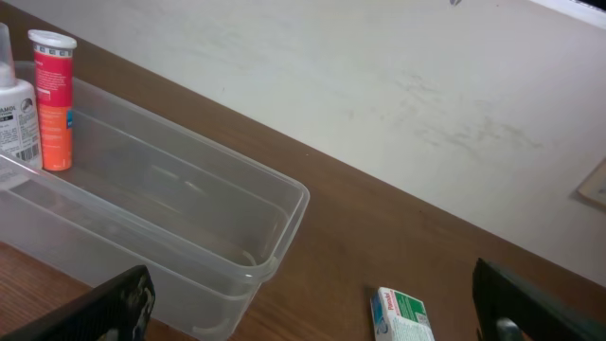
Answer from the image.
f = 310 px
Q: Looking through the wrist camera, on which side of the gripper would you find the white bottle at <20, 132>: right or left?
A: left
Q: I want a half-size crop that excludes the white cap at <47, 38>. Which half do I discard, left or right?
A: left
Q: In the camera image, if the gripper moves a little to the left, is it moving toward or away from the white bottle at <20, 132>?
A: toward
